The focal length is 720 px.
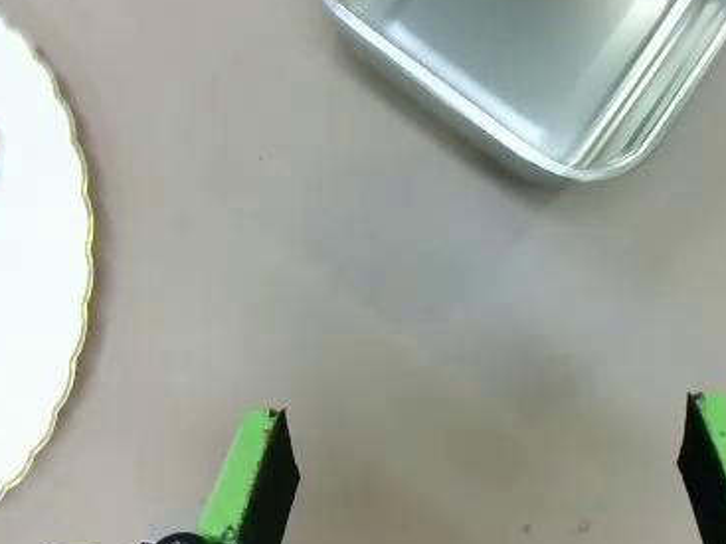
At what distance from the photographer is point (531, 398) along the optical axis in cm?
25.1

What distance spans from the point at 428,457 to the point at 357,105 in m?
0.130

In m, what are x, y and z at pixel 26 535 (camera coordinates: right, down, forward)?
(-0.133, 0.103, 0.246)

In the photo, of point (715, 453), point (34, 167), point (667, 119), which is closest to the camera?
point (715, 453)

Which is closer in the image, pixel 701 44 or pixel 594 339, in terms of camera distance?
pixel 701 44

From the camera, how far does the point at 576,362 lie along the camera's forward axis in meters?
0.252

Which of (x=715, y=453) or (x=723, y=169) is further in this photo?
(x=723, y=169)

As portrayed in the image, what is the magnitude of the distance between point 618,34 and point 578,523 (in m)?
0.190

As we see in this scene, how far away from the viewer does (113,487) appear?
0.248m

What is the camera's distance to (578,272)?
0.254 meters

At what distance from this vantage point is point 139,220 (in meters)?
0.254

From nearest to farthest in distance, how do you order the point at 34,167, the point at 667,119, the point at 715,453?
the point at 715,453
the point at 667,119
the point at 34,167

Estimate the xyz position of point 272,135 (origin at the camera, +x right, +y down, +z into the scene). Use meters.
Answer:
(-0.034, -0.049, 0.256)

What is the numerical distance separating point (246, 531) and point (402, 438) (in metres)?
0.136

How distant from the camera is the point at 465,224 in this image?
254mm

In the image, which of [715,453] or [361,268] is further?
[361,268]

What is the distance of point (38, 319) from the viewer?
0.239 metres

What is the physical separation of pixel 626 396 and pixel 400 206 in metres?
0.110

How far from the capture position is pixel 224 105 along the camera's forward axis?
0.256 meters

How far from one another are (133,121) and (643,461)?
0.757 feet

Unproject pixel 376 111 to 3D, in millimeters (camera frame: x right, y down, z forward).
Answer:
(5, -58, 256)

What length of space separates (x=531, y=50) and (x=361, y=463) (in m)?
0.166

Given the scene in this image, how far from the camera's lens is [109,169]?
25.5 centimetres
